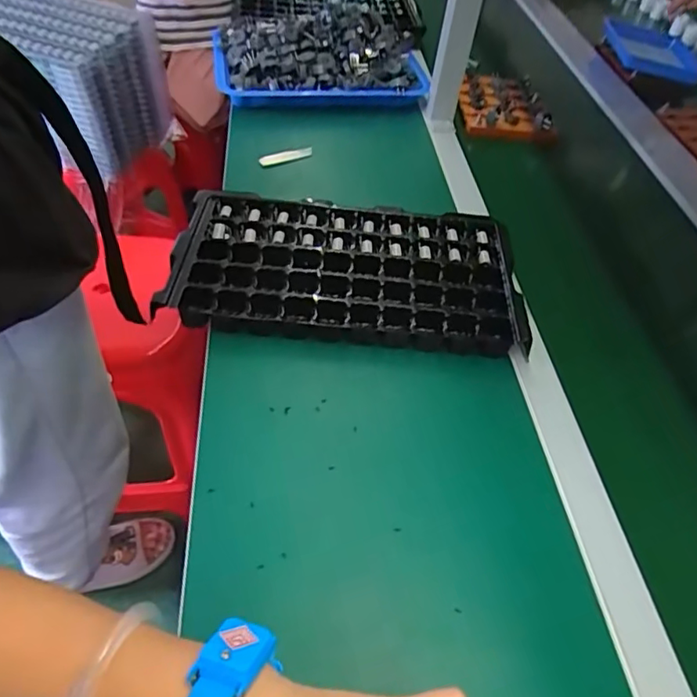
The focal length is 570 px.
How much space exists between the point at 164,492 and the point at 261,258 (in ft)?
2.025

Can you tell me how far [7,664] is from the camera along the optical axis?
0.921ft

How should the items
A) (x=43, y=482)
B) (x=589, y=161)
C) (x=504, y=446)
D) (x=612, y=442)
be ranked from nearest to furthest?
(x=504, y=446) → (x=43, y=482) → (x=612, y=442) → (x=589, y=161)

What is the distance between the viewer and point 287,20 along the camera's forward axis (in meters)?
0.929

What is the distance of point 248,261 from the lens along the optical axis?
0.593 m

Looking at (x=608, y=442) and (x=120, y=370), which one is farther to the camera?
(x=120, y=370)

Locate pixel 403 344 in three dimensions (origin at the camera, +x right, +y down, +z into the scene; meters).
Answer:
(0.054, -0.004, 0.559)

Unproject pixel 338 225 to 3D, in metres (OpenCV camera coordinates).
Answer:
(-0.011, -0.139, 0.648)

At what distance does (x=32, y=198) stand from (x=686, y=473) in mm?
783

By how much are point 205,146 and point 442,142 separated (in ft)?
2.023

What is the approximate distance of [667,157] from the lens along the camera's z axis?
1160mm

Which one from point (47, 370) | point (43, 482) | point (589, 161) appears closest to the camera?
point (47, 370)

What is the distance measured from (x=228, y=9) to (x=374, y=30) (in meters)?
0.429

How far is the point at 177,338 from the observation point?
32.44 inches

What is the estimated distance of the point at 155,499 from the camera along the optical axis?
1040mm

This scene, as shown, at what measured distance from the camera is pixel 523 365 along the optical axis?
0.554m

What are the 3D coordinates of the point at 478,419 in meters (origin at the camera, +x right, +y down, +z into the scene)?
(0.117, 0.064, 0.516)

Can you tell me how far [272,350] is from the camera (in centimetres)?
54.1

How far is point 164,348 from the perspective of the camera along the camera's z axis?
0.827 meters

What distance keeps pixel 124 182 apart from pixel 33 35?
260 millimetres

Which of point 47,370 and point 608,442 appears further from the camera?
point 608,442

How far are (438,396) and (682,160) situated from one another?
971 millimetres

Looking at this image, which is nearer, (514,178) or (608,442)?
(608,442)
